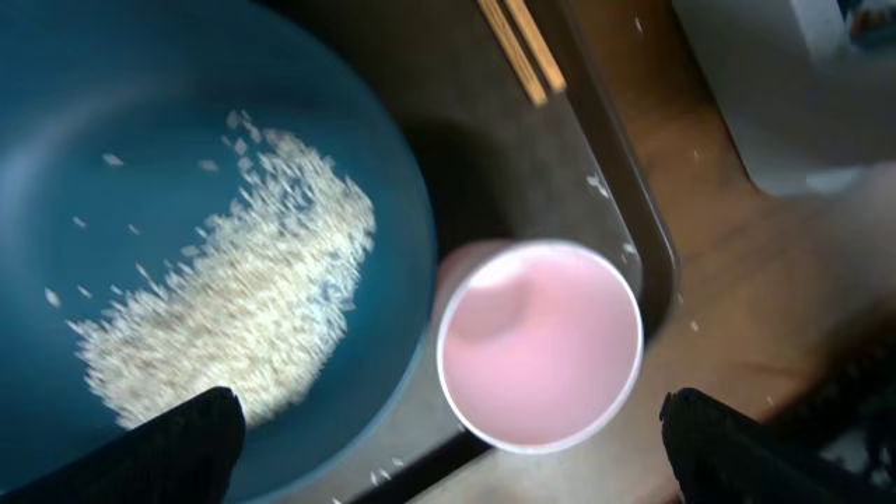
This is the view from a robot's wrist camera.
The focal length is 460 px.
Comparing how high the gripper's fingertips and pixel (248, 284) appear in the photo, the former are lower.
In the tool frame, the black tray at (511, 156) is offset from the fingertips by 3.1 cm to the right, 1.4 cm up and 15.8 cm forward.
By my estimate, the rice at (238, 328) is 21.2 cm from the camera.
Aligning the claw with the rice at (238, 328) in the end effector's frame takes 9.9 cm to the left and 5.3 cm down.
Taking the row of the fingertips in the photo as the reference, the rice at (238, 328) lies above it.
